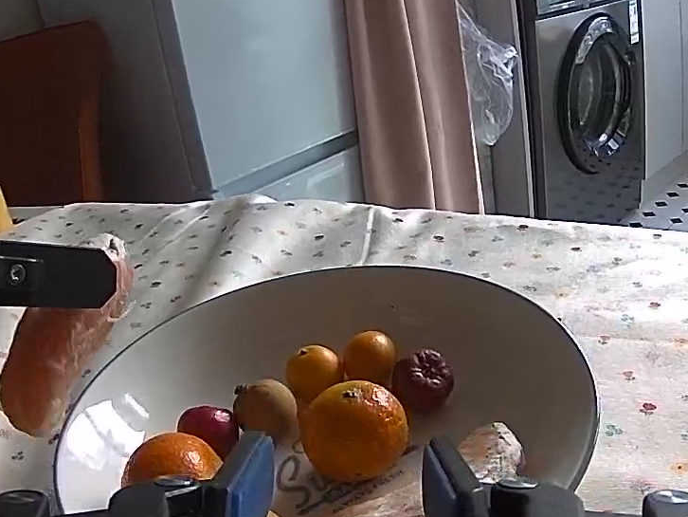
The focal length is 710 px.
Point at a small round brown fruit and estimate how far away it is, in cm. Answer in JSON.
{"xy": [421, 376], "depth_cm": 28.4}
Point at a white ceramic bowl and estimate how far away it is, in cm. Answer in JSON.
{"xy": [521, 372], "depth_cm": 27.8}
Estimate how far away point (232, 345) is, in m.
0.33
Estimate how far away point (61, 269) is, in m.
0.18
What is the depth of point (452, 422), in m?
0.28
